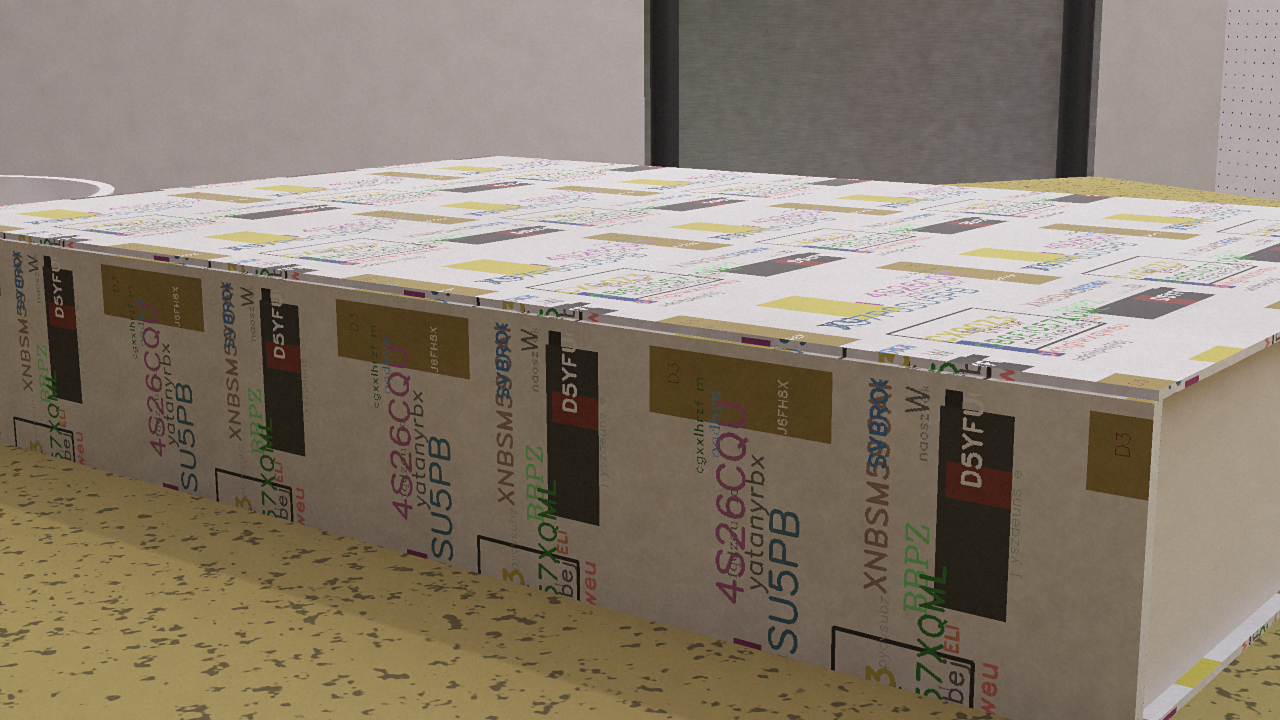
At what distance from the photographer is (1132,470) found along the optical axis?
148 millimetres

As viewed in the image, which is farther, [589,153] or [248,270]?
[589,153]

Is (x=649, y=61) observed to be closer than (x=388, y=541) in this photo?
No

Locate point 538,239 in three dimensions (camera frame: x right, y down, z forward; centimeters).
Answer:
(-1.5, -1.8, 24.5)

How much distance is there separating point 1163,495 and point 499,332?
0.077 metres

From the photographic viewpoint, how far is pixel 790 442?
170mm

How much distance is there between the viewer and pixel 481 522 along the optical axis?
0.200 m

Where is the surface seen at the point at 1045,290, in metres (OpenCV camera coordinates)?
(0.049, -0.008, 0.198)

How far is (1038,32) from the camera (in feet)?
4.893

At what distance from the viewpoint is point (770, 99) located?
1.555 metres

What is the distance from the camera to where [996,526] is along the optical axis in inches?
6.18

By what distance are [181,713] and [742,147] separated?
4.710 feet

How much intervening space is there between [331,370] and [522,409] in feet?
0.108

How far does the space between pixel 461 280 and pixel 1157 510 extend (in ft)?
0.300

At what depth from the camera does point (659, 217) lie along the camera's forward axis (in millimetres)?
270

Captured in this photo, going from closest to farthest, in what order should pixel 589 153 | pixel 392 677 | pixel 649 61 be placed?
pixel 392 677 < pixel 649 61 < pixel 589 153

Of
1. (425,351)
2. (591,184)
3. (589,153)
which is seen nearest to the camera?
(425,351)

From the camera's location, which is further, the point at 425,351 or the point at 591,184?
the point at 591,184

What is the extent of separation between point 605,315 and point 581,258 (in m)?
0.043

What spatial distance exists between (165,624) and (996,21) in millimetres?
1406

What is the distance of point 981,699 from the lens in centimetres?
16.1

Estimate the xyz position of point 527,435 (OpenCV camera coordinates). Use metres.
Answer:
(-0.013, 0.009, 0.193)

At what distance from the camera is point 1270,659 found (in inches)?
6.85
